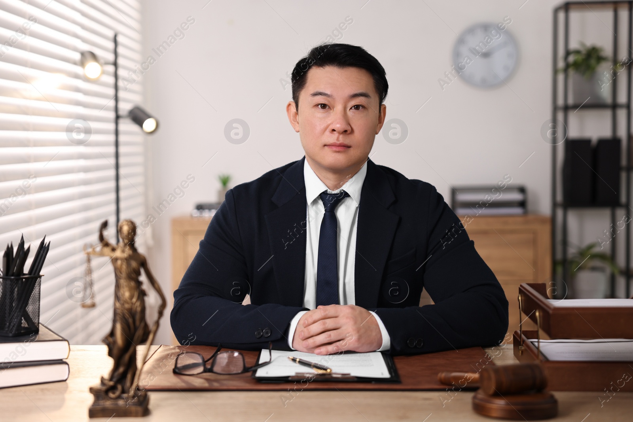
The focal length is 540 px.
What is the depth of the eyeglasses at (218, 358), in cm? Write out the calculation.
Edge pixels: (175, 363), (271, 357)
Physical span across the line of sight ≈ 19.5 cm
Apparent span = √((271 − 175)² + (363 − 357)²) = 96 px
Distance = focal length × physical span / apparent span = 540 × 19.5 / 96 = 109.7 cm
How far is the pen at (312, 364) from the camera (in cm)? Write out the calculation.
Edge pixels: (288, 358), (331, 370)
Physical span across the line of sight ≈ 9.0 cm
Apparent span = √((331 − 288)² + (370 − 358)²) = 45 px
Distance = focal length × physical span / apparent span = 540 × 9.0 / 45 = 108.0 cm
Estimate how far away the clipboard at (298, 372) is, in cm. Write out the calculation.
Edge pixels: (252, 372), (397, 371)
Physical span across the line of sight ≈ 27.5 cm
Apparent span = √((397 − 252)² + (372 − 371)²) = 145 px
Distance = focal length × physical span / apparent span = 540 × 27.5 / 145 = 102.4 cm
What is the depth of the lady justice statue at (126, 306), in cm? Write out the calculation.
Edge pixels: (126, 219), (127, 416)
Physical span across the line of sight ≈ 32.6 cm
Apparent span = √((127 − 126)² + (416 − 219)²) = 197 px
Distance = focal length × physical span / apparent span = 540 × 32.6 / 197 = 89.4 cm
